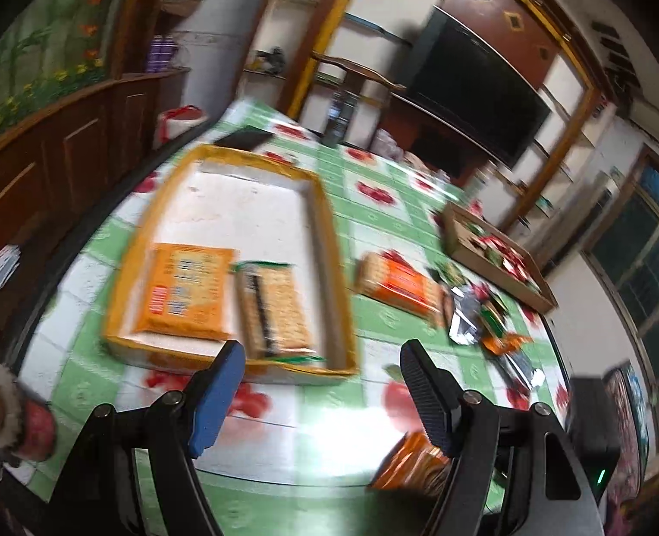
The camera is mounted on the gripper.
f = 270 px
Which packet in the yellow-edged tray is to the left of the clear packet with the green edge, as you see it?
The orange packet is to the left of the clear packet with the green edge.
Which has more distance from the camera: the yellow tray at [335, 250] or the spot at pixel [140, 350]?
the yellow tray at [335, 250]
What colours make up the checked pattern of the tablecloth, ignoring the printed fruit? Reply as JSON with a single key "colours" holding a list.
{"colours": ["green", "white"]}
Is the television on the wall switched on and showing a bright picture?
No, its screen is dark.
